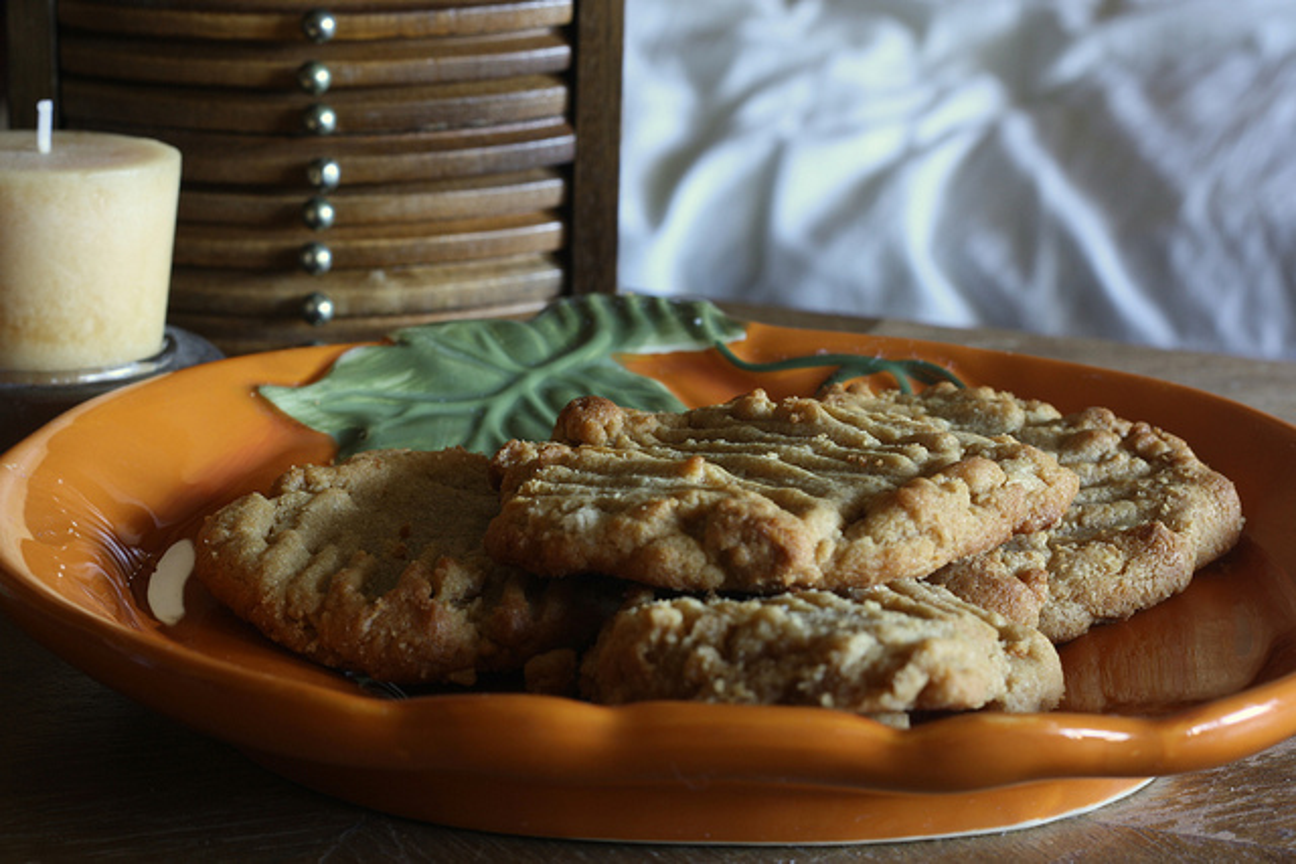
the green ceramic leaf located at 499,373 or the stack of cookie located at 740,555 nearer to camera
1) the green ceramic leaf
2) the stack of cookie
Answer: 2
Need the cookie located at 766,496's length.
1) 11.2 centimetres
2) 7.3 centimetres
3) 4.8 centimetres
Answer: 2
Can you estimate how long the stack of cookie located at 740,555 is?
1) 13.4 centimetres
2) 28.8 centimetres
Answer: 1
